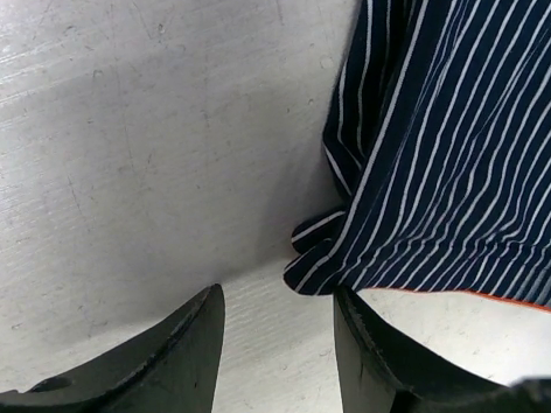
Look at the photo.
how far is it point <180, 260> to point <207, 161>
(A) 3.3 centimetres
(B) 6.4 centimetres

(A)

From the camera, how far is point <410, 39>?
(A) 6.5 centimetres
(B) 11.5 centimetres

(B)

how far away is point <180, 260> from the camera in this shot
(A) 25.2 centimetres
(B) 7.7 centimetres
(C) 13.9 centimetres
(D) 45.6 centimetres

(C)

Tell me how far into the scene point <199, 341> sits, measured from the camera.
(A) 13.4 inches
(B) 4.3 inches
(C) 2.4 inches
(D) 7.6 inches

(B)

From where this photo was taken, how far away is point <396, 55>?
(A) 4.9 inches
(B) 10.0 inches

(A)

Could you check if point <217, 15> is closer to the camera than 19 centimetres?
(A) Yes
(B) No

(A)

